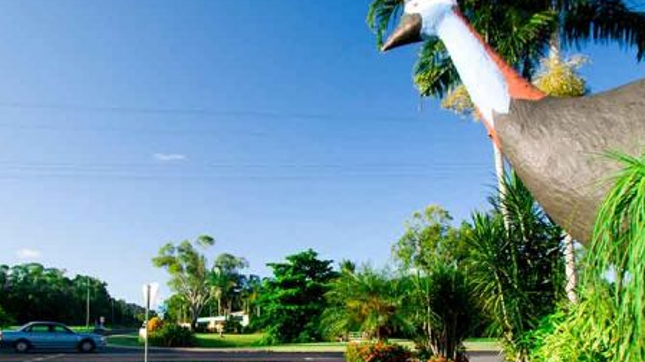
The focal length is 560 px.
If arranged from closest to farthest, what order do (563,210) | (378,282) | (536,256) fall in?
(563,210), (536,256), (378,282)

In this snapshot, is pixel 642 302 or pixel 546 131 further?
pixel 546 131

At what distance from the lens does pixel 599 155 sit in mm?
2987

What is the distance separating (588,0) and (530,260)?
7.07 meters

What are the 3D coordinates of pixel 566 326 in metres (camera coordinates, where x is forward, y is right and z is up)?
(4.37, 1.93, -1.16)

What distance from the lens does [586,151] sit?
122 inches

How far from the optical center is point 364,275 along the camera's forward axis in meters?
13.6

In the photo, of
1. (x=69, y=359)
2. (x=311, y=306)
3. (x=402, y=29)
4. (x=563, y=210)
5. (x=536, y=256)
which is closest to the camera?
(x=563, y=210)

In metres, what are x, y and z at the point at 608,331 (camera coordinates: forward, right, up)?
(3.76, 1.94, -1.02)

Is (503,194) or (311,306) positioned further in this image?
(311,306)

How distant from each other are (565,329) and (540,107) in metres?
1.92

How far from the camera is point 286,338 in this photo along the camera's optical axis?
109 feet

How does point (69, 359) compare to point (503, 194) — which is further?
point (69, 359)

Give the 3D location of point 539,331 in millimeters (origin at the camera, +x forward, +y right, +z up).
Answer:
(5383, 2112, -1469)

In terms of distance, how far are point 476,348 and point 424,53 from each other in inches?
631

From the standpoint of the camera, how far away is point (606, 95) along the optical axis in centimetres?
332

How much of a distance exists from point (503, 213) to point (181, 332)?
25.7 metres

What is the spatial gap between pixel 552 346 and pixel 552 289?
342 centimetres

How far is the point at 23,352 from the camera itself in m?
21.6

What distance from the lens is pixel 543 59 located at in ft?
40.3

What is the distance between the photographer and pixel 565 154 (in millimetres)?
3206

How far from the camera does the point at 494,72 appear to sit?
13.1 ft

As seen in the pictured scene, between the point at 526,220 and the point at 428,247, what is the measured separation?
76.2 ft
